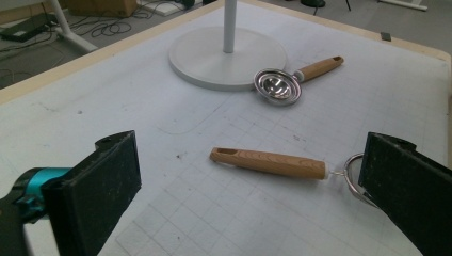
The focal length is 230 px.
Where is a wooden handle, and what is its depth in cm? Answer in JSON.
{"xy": [276, 163], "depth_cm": 23.6}
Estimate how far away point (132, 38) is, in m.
0.450
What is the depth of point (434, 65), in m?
0.441
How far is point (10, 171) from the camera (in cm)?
24.0
